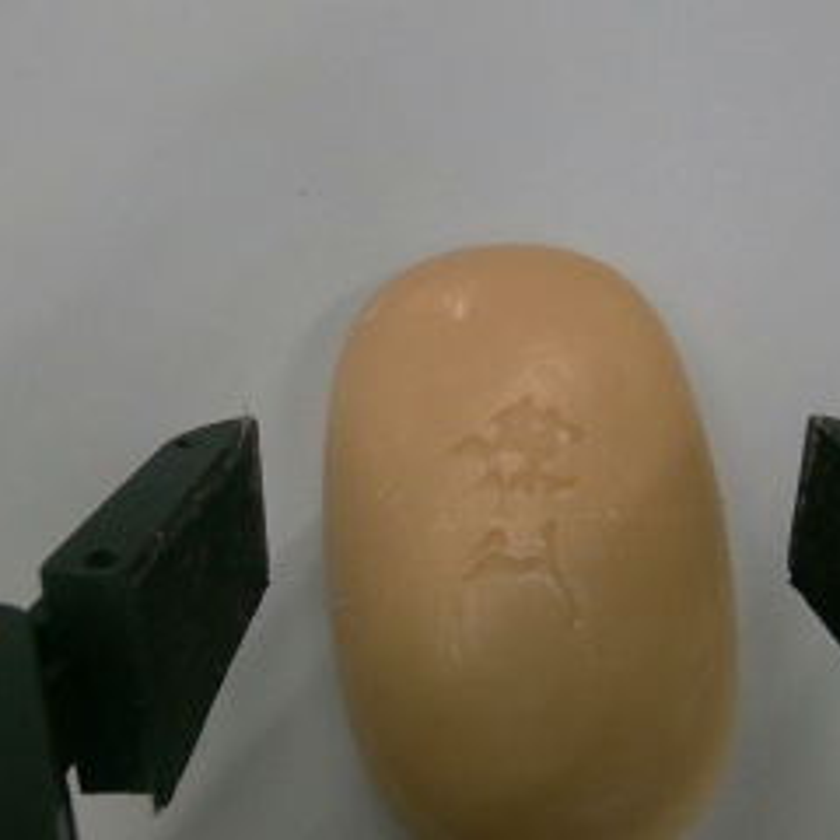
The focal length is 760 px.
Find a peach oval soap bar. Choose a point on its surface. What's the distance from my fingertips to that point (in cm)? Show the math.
Where the fingertips would meet: pixel (513, 470), depth ≈ 11.4 cm
Peach oval soap bar: pixel (526, 533), depth ≈ 10.4 cm
Ahead = object depth − fingertip depth = 10.4 − 11.4 = -1.0 cm
Right of the fingertips ≈ 0.1 cm
Down from the fingertips ≈ 0.8 cm
Distance = √(ahead² + right² + down²) = √((-1.0)² + 0.1² + 0.8²) = 1.3 cm
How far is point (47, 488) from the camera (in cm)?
13.2
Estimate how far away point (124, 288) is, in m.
0.144
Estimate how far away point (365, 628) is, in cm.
10.7
